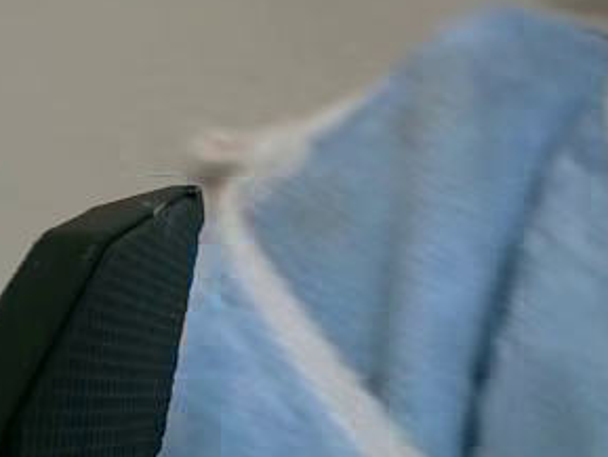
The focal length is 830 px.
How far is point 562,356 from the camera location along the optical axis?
173mm

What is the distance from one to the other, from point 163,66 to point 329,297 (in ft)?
0.494

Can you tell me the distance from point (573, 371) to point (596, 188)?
0.066 metres

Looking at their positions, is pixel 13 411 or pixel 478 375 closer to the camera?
pixel 13 411

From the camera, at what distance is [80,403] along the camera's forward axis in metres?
0.072

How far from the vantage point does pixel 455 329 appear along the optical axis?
0.582ft

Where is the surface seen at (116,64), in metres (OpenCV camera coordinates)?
(-0.067, -0.060, 0.303)

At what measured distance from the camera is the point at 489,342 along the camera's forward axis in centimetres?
17.8

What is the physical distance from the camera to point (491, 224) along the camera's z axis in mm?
204

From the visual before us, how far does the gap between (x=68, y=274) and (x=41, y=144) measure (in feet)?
0.620

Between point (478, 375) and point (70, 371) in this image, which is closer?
point (70, 371)

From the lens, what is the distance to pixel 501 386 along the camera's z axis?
0.168 metres

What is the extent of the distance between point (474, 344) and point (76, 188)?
0.119m

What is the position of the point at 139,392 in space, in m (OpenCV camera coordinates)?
(-0.016, 0.016, 0.086)

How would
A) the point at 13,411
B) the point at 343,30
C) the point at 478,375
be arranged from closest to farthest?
the point at 13,411 < the point at 478,375 < the point at 343,30

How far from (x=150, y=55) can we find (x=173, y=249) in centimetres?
22.9

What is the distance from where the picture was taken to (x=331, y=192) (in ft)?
0.714

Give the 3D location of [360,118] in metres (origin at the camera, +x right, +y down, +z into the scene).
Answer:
(0.017, -0.033, 0.245)

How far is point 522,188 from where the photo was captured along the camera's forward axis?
0.218 meters

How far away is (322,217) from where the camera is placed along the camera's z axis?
8.25 inches

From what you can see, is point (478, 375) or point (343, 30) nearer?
point (478, 375)

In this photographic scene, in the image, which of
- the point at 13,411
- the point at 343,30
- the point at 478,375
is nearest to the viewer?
the point at 13,411

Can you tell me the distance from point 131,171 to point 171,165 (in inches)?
0.45
